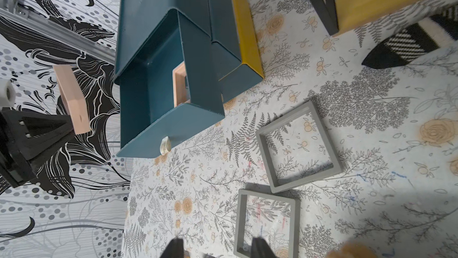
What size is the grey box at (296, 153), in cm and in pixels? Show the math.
Actual size ≈ 10.8 cm
Edge pixels: (282, 116), (308, 183)
Apparent size = √((308 - 282)² + (183 - 116)²) = 72 px
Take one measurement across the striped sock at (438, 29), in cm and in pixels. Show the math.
Actual size ≈ 3.6 cm
Edge pixels: (430, 16), (447, 45)
Apparent size = √((447 - 430)² + (45 - 16)²) = 34 px
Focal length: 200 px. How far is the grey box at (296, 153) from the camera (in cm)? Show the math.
Depth = focal length × actual size / apparent size = 200 × 10.8 / 72 = 30.0 cm
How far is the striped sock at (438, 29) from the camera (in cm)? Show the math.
Depth = focal length × actual size / apparent size = 200 × 3.6 / 34 = 21.2 cm
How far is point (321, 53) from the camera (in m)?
0.332
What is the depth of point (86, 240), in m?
0.696
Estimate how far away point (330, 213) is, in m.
0.282
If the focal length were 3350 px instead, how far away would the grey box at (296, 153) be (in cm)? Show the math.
Depth = focal length × actual size / apparent size = 3350 × 10.8 / 72 = 502.5 cm
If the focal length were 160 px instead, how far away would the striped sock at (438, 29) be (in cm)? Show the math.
Depth = focal length × actual size / apparent size = 160 × 3.6 / 34 = 16.9 cm
